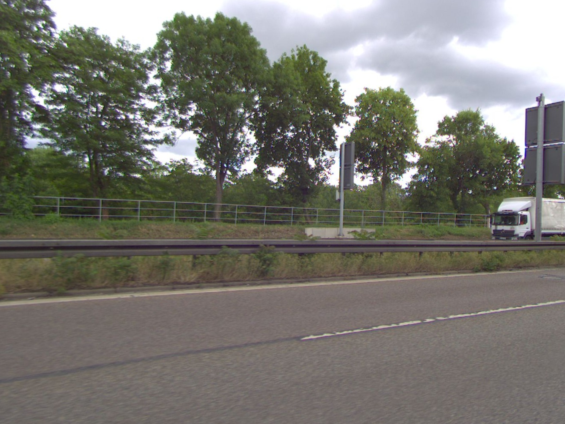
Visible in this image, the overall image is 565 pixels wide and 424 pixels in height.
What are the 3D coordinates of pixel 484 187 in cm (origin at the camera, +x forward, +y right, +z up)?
(4685, 2315, 266)

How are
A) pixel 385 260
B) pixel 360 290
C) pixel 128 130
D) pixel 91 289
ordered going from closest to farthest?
pixel 91 289 < pixel 360 290 < pixel 385 260 < pixel 128 130

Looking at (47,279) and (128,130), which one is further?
(128,130)

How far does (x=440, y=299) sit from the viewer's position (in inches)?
291

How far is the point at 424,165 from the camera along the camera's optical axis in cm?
4041

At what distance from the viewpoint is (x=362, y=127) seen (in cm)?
3675

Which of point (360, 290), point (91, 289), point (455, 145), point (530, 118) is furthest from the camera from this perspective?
point (455, 145)

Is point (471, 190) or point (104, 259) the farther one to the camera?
point (471, 190)

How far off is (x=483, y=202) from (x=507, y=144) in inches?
258

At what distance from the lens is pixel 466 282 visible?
954 centimetres

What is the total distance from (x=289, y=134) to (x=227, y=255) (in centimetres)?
2611

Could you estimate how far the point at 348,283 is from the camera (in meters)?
9.16

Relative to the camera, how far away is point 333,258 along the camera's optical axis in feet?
36.3

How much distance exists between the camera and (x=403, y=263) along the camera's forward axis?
37.0 feet

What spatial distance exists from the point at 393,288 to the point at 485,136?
38.4m

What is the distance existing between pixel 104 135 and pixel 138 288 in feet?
67.4

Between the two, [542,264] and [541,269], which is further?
[542,264]

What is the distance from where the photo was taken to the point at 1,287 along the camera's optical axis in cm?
702

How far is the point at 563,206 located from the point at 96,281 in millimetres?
35316

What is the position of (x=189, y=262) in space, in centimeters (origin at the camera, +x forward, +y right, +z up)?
(870, -190, -100)

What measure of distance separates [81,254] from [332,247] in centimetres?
560

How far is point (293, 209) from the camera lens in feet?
115

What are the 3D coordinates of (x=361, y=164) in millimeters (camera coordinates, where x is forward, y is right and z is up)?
(40691, 7748, 4470)
